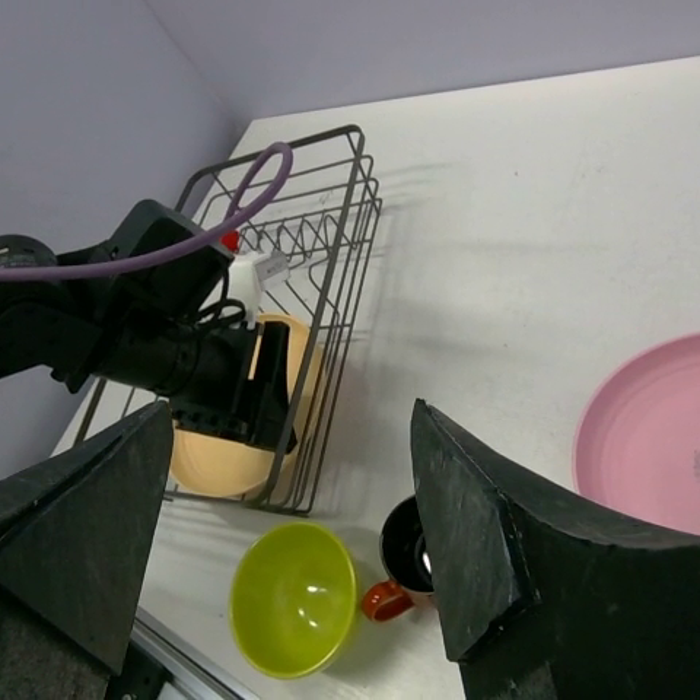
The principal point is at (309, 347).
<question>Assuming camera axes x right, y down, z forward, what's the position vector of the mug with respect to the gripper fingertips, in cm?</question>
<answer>(7.1, 14.6, 23.7)</answer>
